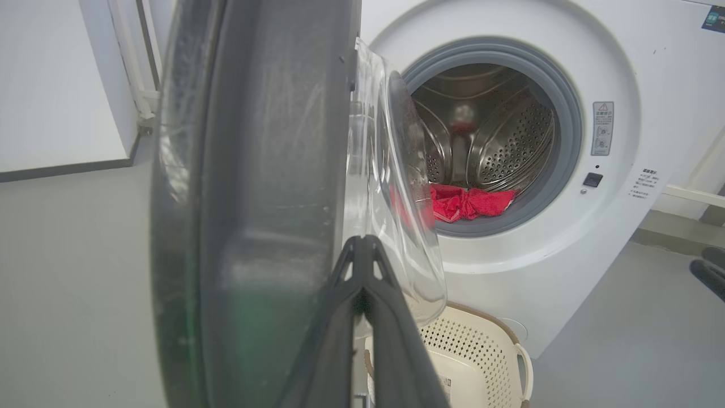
In camera coordinates, point (502, 61) has a depth of 39.1 cm.
Measured from the camera, point (655, 127) is 36.2 cm away.
The distance between the camera and point (495, 248) comes out to 54.3 cm.
The z-distance from the camera to point (557, 17) is 34.7 cm.
Seen from the camera, point (452, 42) lies at a depth of 39.9 cm.
